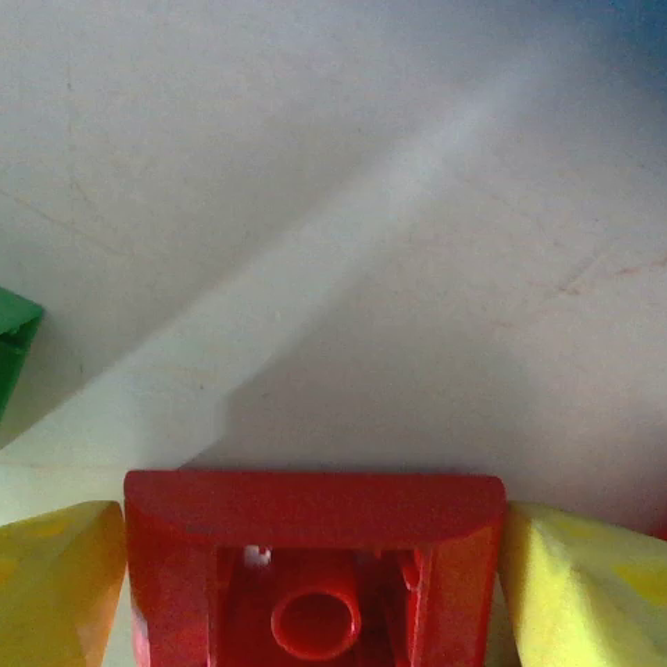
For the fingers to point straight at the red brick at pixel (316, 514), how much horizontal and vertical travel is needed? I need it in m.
Right 0.000 metres / up 0.009 metres
